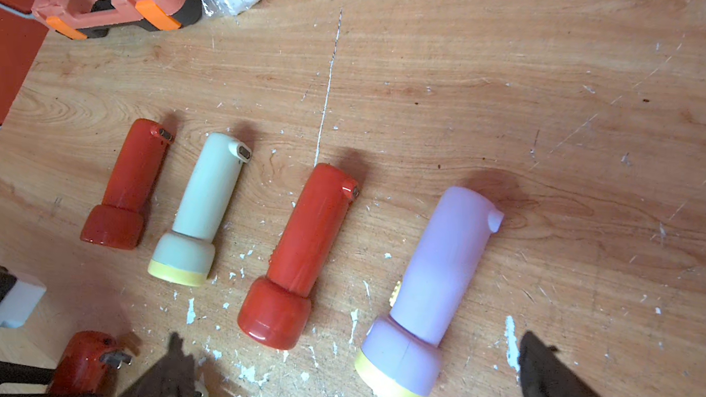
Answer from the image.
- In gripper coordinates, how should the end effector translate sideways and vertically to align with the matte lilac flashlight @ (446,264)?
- Right by 5.4 cm / down by 5.2 cm.
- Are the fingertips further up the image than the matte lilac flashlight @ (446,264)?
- No.
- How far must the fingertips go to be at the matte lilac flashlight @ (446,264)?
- 12.4 cm.
